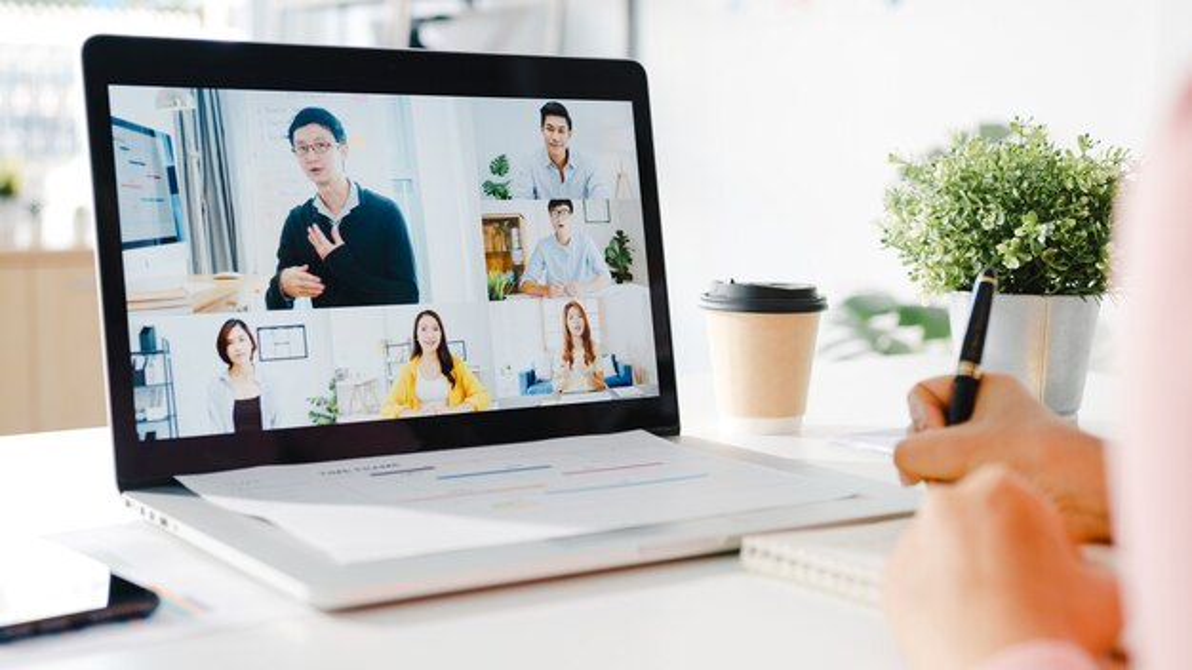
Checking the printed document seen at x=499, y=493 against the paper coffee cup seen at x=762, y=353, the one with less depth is the printed document.
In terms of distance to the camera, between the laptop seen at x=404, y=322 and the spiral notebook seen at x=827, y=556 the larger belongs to the laptop.
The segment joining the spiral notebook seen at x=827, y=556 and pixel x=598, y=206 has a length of 0.41 m.
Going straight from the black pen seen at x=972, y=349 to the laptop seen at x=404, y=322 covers 0.35 m.
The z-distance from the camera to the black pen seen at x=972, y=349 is 1.22 m.
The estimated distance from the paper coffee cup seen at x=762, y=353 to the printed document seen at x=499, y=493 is 0.34 m.
